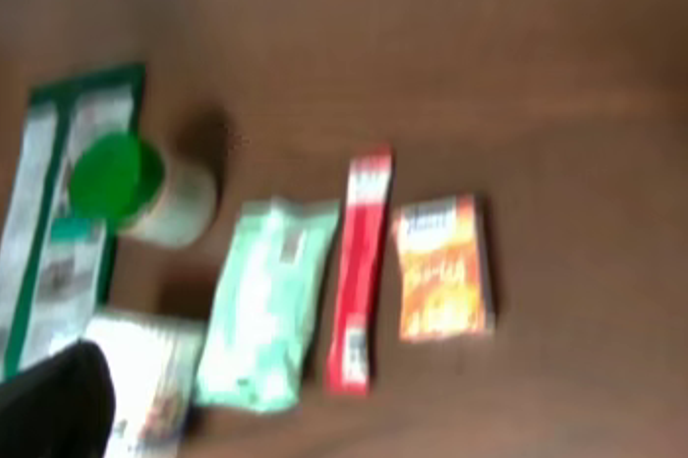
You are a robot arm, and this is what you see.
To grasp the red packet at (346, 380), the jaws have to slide left.
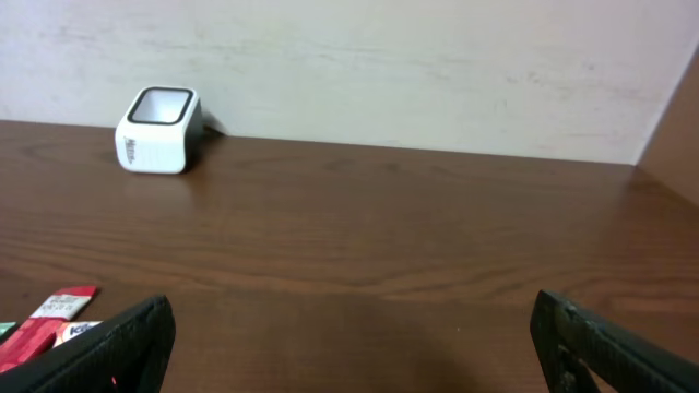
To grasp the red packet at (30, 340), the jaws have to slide left.
